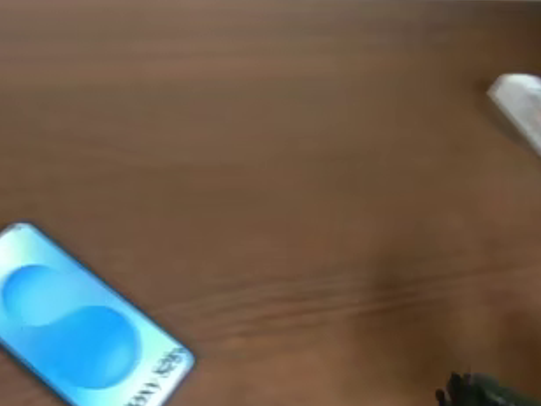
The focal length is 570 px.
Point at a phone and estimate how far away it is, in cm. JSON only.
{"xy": [113, 364], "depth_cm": 35.7}
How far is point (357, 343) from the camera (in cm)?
41.3
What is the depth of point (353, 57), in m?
0.653
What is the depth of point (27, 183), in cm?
43.7
